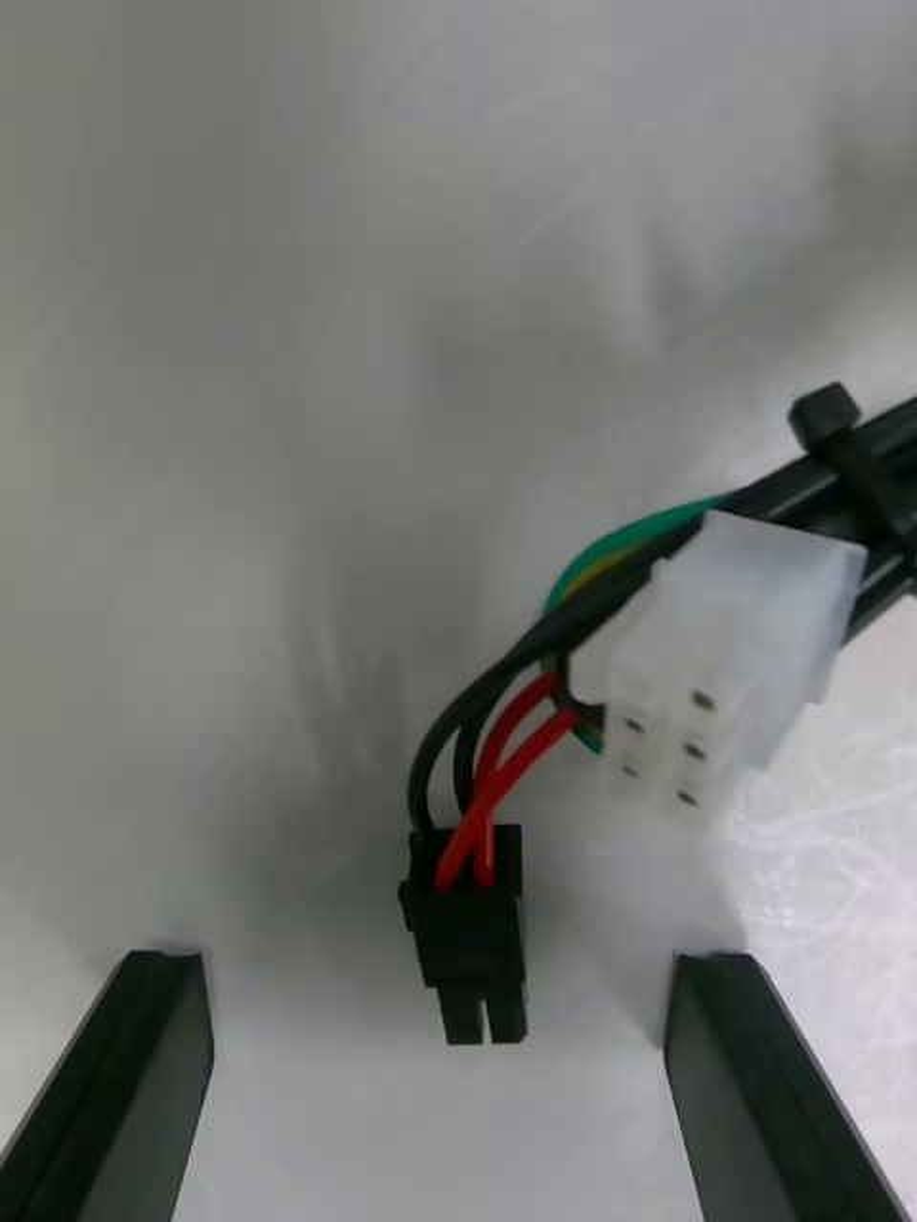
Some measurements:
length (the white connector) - 0.02 m
